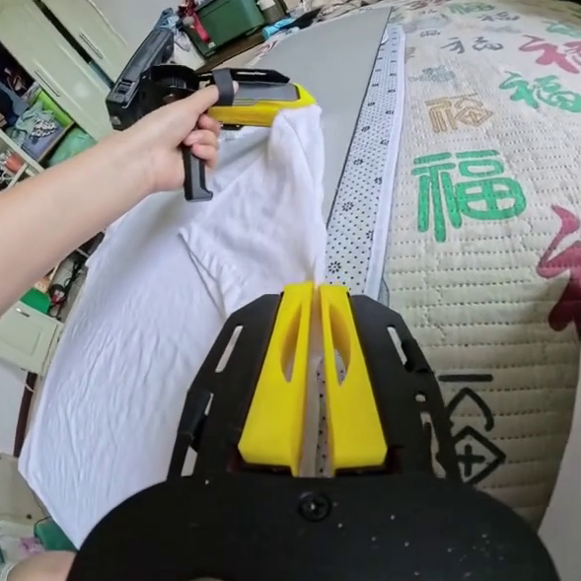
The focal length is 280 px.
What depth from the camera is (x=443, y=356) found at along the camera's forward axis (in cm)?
17.3

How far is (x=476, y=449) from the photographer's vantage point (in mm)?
134

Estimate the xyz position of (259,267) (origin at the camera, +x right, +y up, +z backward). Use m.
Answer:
(-0.031, 0.023, -0.277)

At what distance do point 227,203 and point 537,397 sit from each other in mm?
393

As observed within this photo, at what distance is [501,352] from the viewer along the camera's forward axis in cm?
15.3

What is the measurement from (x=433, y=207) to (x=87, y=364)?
1.724 ft

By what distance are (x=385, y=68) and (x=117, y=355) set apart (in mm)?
656

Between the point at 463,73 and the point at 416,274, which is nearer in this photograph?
the point at 416,274

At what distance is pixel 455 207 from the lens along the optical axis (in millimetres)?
221

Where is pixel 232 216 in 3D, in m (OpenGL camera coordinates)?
(-0.076, 0.094, -0.346)

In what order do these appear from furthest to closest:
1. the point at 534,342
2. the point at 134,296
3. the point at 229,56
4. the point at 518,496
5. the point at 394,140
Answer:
the point at 229,56 → the point at 134,296 → the point at 394,140 → the point at 534,342 → the point at 518,496

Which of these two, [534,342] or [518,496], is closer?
[518,496]

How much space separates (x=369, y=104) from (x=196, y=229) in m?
0.319

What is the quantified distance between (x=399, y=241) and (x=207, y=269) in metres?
0.214

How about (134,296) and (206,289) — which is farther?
(134,296)

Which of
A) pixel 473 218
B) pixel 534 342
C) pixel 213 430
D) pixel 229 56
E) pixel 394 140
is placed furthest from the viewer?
pixel 229 56

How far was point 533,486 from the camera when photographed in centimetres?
10.3

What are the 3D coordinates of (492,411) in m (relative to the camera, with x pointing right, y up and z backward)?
(0.129, -0.080, -0.139)

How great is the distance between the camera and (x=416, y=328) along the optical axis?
7.61 inches

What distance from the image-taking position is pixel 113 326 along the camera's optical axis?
14.95 inches

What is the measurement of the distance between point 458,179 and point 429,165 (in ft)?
0.130

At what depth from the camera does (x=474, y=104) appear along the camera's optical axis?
0.867 feet

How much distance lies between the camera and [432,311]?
0.192 metres
